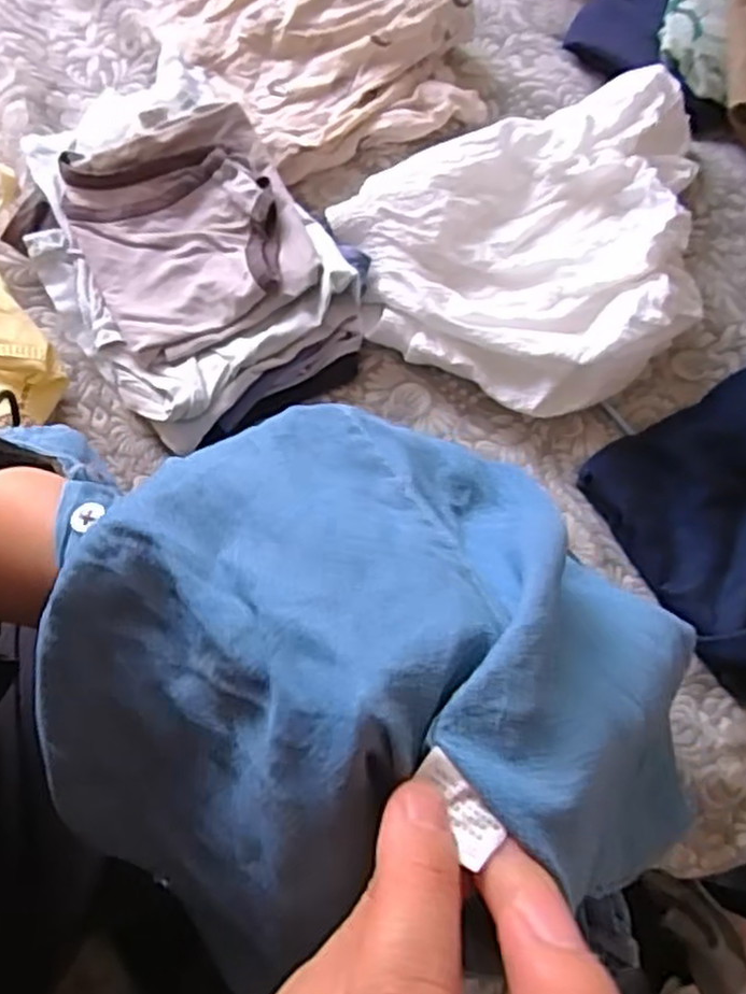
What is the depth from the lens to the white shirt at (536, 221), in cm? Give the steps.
Opposite edges: (327, 226), (684, 99)
Real size across the view: about 27.9 cm
Size in pixels = sqrt((684 - 327)^2 + (226 - 99)^2) = 379 px
Focal length: about 800 px
Distance from the camera = focal length * real size / size in pixels = 800 * 27.9 / 379 = 58.9 cm
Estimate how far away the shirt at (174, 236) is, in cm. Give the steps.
Opposite edges: (85, 119), (203, 352)
Real size across the view: about 18.9 cm
Size in pixels = sqrt((203 - 85)^2 + (352 - 119)^2) = 261 px
Distance from the camera = focal length * real size / size in pixels = 800 * 18.9 / 261 = 57.9 cm
